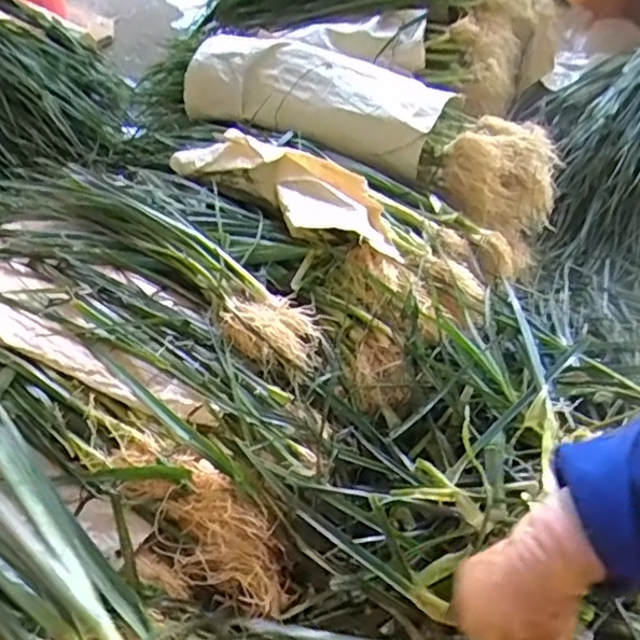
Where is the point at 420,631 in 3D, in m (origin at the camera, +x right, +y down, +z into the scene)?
(0.109, 0.337, 0.648)

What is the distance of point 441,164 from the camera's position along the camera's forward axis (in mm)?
1097

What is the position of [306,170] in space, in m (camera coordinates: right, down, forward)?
(-0.021, -0.233, 0.940)

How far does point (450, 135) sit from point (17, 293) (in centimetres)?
79.4

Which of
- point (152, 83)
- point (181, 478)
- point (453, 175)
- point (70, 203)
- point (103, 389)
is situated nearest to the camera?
point (181, 478)

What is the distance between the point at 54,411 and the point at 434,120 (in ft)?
2.59

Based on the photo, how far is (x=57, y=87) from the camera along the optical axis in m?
1.38

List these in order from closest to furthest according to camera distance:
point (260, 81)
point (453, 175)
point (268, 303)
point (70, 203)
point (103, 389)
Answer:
point (103, 389) < point (268, 303) < point (70, 203) < point (453, 175) < point (260, 81)

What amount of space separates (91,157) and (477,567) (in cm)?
126.3

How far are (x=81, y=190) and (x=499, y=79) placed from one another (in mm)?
847

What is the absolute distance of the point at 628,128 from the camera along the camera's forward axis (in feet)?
4.21

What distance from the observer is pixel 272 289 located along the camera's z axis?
2.776ft

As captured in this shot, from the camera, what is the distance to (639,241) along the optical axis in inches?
51.19

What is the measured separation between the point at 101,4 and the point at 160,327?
172.6cm

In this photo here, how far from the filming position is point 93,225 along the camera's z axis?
0.91m

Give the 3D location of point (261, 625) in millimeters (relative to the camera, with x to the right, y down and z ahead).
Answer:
(-56, 293, 576)

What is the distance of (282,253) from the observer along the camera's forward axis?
86.6 centimetres

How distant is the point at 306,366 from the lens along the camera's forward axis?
2.511 feet

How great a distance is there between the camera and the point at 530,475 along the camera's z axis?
0.71 meters

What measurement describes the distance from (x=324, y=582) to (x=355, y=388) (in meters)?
0.24

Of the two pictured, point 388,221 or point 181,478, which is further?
point 388,221

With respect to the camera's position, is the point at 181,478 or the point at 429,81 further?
the point at 429,81
